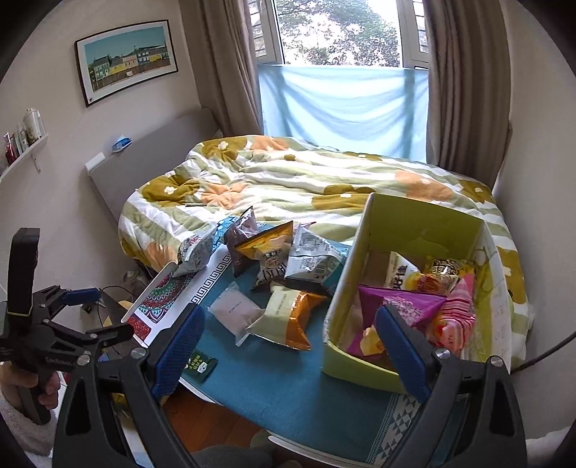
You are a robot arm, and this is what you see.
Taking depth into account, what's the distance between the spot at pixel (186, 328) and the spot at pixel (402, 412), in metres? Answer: ~0.315 metres
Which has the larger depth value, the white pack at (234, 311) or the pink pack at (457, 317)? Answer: The white pack
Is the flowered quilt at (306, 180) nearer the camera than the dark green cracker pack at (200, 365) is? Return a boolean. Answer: False
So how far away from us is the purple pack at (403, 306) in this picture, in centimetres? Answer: ~25.1 centimetres
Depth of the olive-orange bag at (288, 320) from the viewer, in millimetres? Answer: ~303 millimetres
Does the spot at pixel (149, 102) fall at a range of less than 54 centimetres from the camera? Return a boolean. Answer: False
